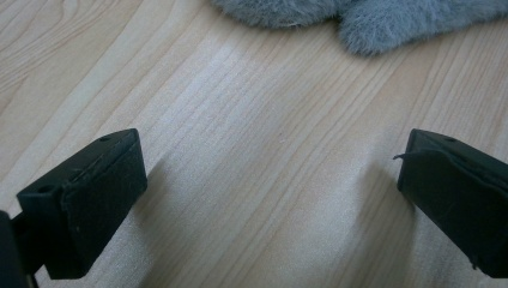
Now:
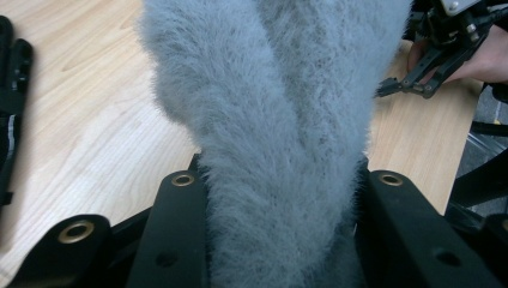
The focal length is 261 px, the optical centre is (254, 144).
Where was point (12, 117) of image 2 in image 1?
out of view
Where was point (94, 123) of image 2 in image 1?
out of view
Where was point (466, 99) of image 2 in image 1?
out of view
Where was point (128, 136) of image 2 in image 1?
out of view
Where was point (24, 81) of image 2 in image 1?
out of view
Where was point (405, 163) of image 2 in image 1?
out of view
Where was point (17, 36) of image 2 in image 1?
out of view
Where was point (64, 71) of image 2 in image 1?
out of view
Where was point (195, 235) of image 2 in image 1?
on the gripper
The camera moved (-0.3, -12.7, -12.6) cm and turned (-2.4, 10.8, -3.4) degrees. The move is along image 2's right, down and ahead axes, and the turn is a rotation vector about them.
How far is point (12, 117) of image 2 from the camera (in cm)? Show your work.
Match in image 1: out of view, so can't triangulate
Depth ≈ 22.2 cm
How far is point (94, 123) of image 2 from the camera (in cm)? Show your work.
Match in image 1: out of view, so can't triangulate
Depth ≈ 24.7 cm
